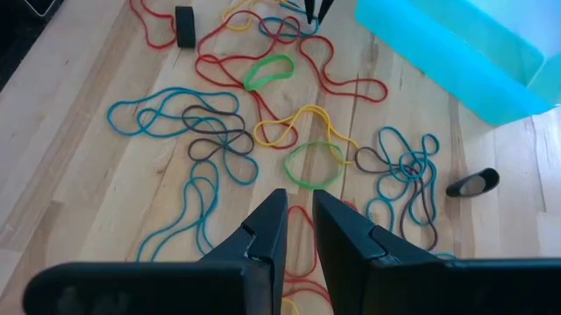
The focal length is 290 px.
up/down in my cam frame to face the teal bin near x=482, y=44
Use a full sentence.
To point straight at the teal bin, the robot's hand shifts in its camera picture up.
How far to the side of the end effector does the teal bin lie? Use a full sentence.
The TCP must translate sideways to align with the teal bin, by 27.0 cm to the right.
Given the gripper's current pointing direction, how far ahead of the fingertips is the teal bin? Use a full sentence.
The teal bin lies ahead of the gripper tips, along the gripper axis, by 32.4 cm.
